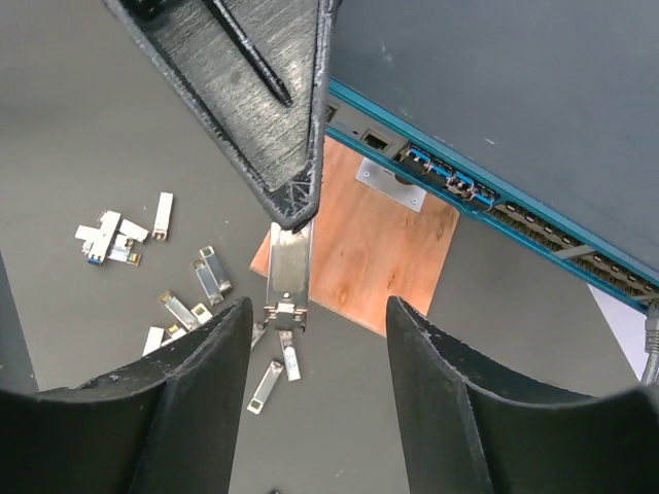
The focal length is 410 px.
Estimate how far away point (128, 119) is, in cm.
48.1
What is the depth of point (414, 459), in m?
0.105
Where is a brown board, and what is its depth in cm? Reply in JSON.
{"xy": [378, 249], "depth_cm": 51.4}
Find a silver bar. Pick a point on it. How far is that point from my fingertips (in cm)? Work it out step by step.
Where the fingertips would meet: at (319, 305), depth: about 14.9 cm
Silver bar: at (275, 367), depth: about 44.2 cm
Ahead = object depth - fingertip depth = 44.2 - 14.9 = 29.3 cm
Right of the fingertips: about -5.5 cm
Down from the fingertips: about 10.9 cm
Total distance = sqrt(ahead^2 + right^2 + down^2) = sqrt(29.3^2 + (-5.5)^2 + 10.9^2) = 31.7 cm
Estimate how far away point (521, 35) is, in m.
0.247
